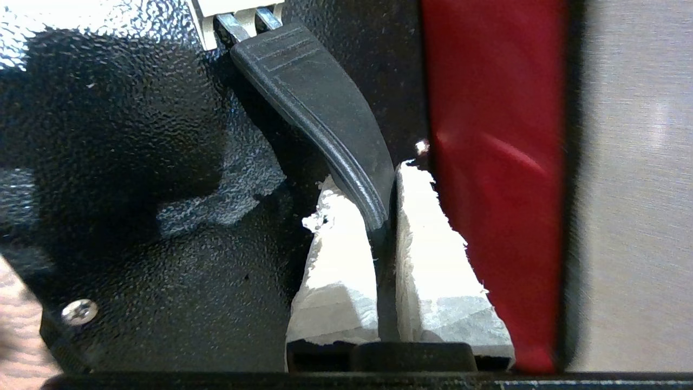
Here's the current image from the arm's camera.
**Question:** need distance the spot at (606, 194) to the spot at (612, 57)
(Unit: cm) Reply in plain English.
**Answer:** The spot at (612, 57) lies at a distance from the spot at (606, 194) of about 7.3 centimetres.

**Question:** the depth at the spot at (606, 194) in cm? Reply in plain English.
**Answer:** The photo places the spot at (606, 194) at a depth of 19.1 centimetres.

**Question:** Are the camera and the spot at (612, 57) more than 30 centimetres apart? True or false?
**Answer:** false

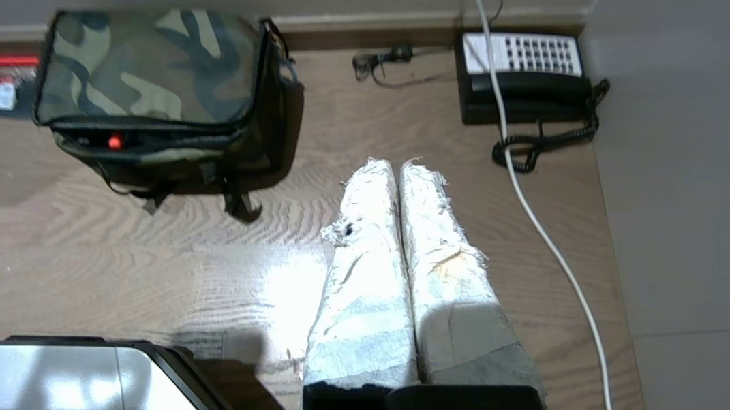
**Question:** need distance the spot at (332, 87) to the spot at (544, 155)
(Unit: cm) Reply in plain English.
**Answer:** The spot at (544, 155) lies at a distance from the spot at (332, 87) of about 38.4 centimetres.

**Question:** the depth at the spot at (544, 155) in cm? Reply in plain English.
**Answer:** The photo places the spot at (544, 155) at a depth of 73.5 centimetres.

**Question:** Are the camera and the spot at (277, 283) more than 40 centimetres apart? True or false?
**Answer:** true

